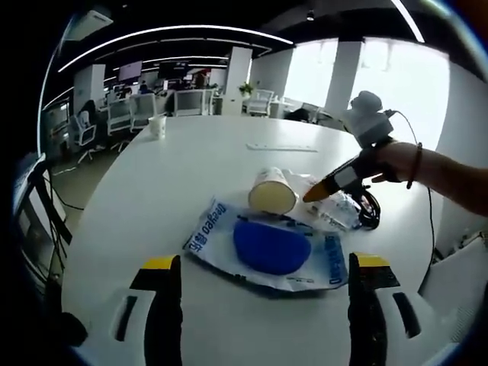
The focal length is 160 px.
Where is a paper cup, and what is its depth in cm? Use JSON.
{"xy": [271, 194], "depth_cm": 24.7}
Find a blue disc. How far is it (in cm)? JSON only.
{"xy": [273, 251], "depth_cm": 19.9}
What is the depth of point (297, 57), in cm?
319.9
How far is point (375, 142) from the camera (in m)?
0.183
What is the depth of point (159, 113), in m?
1.803
